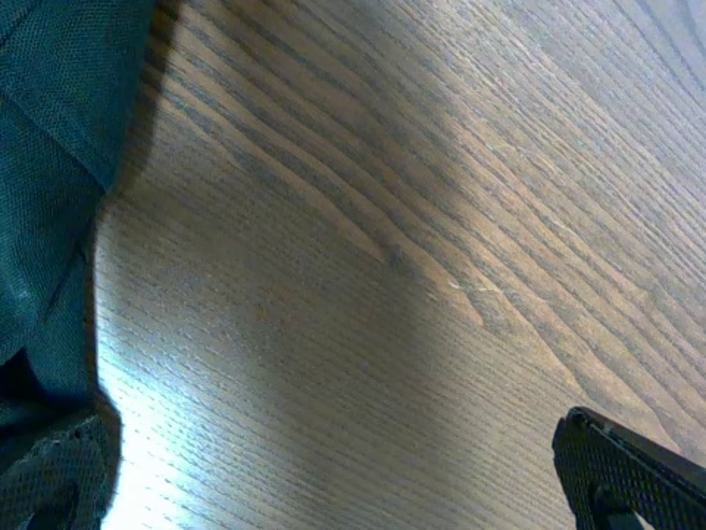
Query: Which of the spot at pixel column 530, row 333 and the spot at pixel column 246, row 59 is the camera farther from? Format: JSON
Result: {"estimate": "spot at pixel column 530, row 333"}
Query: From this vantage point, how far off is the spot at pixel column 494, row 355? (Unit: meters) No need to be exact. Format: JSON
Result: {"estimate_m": 0.24}
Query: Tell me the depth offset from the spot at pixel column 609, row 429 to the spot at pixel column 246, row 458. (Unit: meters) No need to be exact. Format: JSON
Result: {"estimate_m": 0.11}
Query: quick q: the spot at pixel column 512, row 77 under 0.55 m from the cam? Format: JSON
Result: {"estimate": true}
